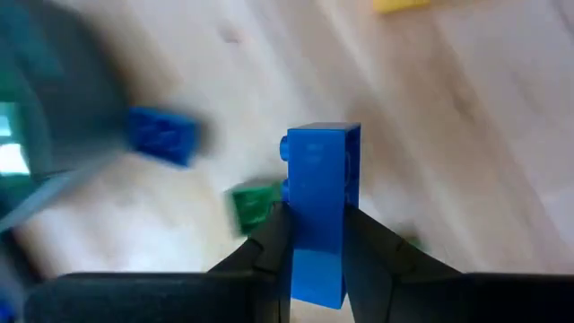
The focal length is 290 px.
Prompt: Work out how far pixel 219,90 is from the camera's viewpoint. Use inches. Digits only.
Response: 7.9

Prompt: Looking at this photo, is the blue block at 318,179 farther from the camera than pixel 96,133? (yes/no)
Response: No

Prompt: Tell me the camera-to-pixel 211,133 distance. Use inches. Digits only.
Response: 8.3

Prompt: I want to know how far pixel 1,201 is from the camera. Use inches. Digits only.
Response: 9.3

